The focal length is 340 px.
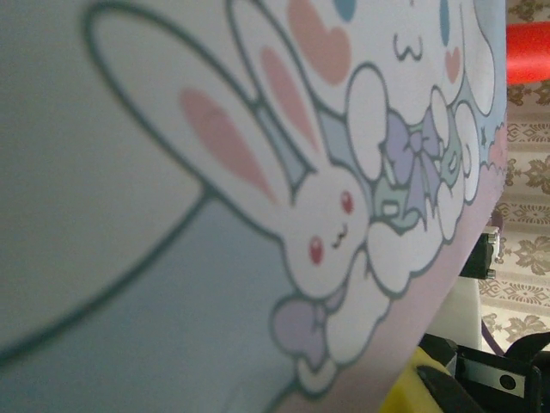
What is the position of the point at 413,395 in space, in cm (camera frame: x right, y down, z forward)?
(2.3, 3.2, 5.6)

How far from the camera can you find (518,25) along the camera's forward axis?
0.45 m

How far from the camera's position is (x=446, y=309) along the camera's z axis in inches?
6.84

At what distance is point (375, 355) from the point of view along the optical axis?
60 millimetres

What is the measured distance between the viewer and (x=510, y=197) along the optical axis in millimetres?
582

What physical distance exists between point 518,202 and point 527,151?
8.8cm

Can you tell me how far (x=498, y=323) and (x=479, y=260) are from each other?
1.801 ft

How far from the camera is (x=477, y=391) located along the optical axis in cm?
15.4

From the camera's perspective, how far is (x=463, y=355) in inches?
6.34

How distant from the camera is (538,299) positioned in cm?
57.0

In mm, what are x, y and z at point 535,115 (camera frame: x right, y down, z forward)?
(440, -156, 566)

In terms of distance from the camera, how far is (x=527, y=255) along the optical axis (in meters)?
0.57

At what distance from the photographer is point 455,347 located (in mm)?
148

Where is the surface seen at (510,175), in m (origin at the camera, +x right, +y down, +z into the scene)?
(0.409, -0.055, 0.582)
